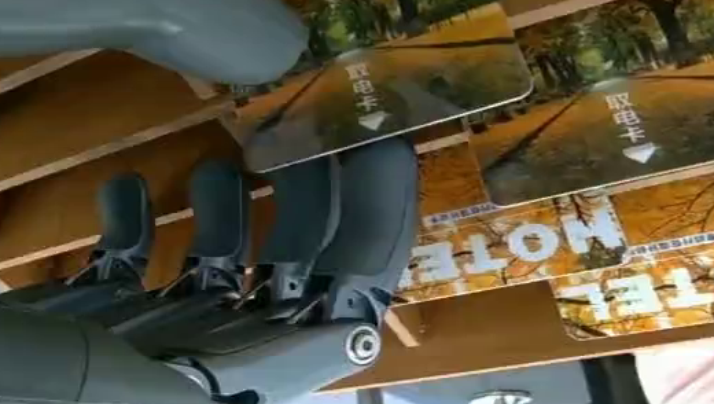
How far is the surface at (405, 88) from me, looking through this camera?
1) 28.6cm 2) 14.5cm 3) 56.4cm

2) 14.5cm

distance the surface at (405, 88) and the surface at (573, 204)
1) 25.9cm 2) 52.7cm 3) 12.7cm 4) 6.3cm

4) 6.3cm

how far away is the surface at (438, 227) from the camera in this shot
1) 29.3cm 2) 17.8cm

2) 17.8cm

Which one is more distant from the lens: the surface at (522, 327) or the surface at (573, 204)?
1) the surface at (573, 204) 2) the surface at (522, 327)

2) the surface at (522, 327)

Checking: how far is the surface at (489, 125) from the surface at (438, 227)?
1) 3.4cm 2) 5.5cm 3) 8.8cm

1) 3.4cm

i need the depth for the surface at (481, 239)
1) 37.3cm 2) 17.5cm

2) 17.5cm

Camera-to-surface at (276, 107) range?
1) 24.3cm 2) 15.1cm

2) 15.1cm

